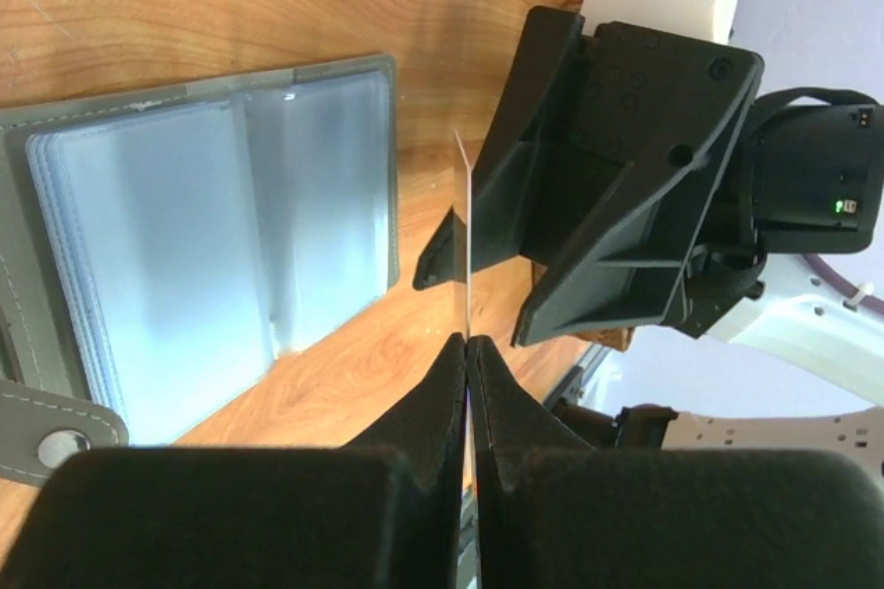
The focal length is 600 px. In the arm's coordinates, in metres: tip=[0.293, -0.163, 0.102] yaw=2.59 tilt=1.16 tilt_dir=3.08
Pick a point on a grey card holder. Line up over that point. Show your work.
Grey card holder: pixel (18, 416)
Where the gripper would land: (227, 267)
Offset right in the picture: about -0.069 m
Offset up in the picture: about -0.002 m
Picture right, in the arm's axes = (cos(yaw), sin(yaw)) = (cos(2.59), sin(2.59)) = (-0.852, 0.524)
Picture up, in the arm's axes = (-sin(yaw), cos(yaw)) = (-0.524, -0.852)
Move = offset right * picture right + offset up * picture up = -0.069 * (-0.852, 0.524) + (-0.002) * (-0.524, -0.852) = (0.060, -0.034) m
Target = tip + move = (0.293, -0.163) + (0.060, -0.034) = (0.353, -0.197) m
Distance to move = sqrt(0.060^2 + (-0.034)^2) = 0.069 m
Lined up to begin with (within 0.02 m)? 0.069 >= 0.02, so no
